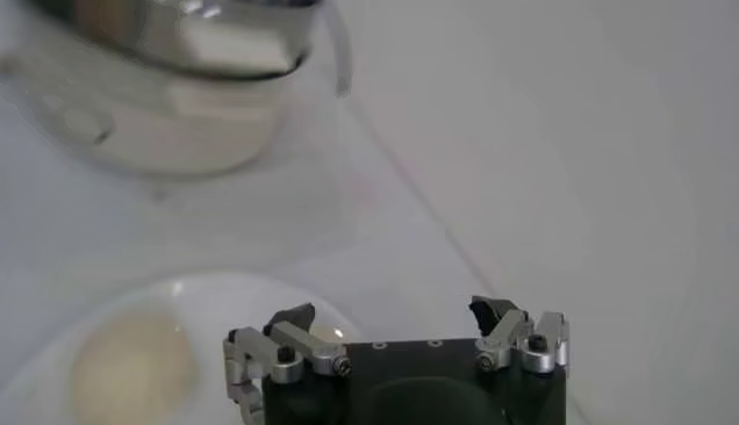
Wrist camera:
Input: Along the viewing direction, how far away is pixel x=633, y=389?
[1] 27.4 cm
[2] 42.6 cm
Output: 2
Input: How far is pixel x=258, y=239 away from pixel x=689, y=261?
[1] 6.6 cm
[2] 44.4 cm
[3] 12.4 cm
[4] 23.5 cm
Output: 2
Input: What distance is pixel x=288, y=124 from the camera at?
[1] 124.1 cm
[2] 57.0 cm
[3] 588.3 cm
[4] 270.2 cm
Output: 2
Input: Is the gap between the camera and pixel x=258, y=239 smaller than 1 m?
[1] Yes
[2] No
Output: 1
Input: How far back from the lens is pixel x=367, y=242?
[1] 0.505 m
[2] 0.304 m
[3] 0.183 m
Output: 1
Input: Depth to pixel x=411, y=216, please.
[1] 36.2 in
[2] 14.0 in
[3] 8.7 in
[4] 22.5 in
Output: 4
